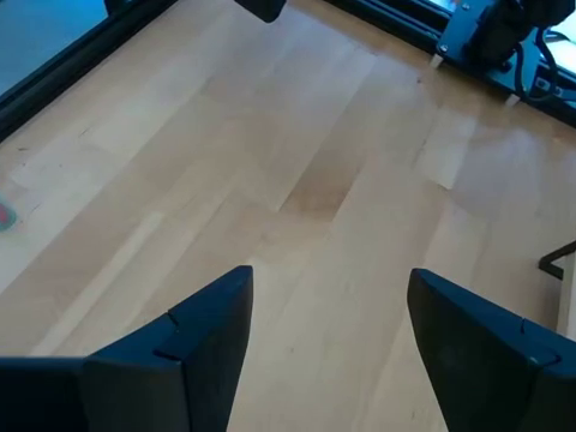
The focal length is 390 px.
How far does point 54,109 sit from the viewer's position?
14.75 inches

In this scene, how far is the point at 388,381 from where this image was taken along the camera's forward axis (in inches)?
12.09

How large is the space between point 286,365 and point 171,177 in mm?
195

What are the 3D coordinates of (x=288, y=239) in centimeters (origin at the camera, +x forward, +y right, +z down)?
(35.1, 0.1, 2.1)

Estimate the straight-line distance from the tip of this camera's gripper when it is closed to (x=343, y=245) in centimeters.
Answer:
25.0

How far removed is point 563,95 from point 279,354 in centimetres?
46.1

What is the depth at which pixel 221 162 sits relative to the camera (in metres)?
0.38

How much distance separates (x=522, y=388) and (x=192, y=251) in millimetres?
297

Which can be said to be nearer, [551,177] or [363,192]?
[363,192]

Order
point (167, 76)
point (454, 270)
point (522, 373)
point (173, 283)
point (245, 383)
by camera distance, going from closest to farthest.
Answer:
1. point (522, 373)
2. point (245, 383)
3. point (173, 283)
4. point (454, 270)
5. point (167, 76)

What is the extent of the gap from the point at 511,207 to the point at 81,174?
42.9 cm

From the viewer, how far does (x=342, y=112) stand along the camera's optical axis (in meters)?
0.43

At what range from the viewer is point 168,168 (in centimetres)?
36.5

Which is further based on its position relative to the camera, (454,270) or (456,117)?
(456,117)

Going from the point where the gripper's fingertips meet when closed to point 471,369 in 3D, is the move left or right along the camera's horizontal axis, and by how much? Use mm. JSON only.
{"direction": "right", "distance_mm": 22}

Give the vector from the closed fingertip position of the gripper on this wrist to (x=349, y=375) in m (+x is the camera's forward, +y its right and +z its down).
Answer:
(0.196, 0.036, 0.106)

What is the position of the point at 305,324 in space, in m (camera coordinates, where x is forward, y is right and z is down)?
(0.318, 0.014, 0.089)

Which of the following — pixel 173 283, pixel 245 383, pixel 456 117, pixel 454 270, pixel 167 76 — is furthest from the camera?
pixel 456 117

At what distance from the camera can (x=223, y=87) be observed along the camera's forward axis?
421 mm

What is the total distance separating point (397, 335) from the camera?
0.33 meters

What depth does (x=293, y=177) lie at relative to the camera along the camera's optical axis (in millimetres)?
382

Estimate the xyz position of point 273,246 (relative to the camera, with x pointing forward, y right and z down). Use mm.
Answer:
(345, -13, 27)

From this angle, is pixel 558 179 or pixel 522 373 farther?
pixel 558 179

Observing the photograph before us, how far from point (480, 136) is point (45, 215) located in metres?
0.46

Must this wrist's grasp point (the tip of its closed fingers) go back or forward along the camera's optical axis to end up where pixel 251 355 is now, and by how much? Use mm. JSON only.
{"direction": "forward", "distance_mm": 191}

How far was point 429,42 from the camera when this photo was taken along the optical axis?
0.49 metres

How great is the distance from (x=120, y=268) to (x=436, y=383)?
0.930ft
